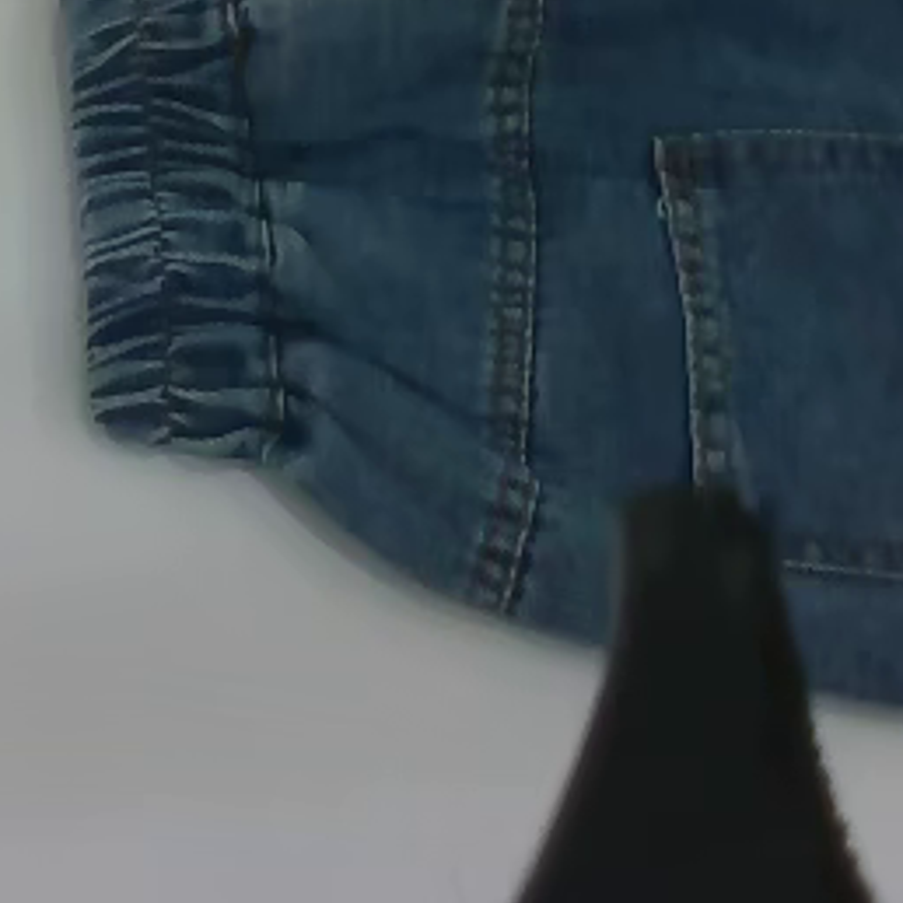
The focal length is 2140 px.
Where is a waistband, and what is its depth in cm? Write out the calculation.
Location: (166, 68)
Endpoints: (71, 56), (239, 44)
Apparent size = √((239 - 71)² + (56 - 44)²) = 168 px
Real size ≈ 4.1 cm
Depth = focal length × real size / apparent size = 2140 × 4.1 / 168 = 52.2 cm
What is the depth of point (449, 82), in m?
0.53
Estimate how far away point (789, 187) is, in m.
0.51
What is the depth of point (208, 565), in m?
0.46
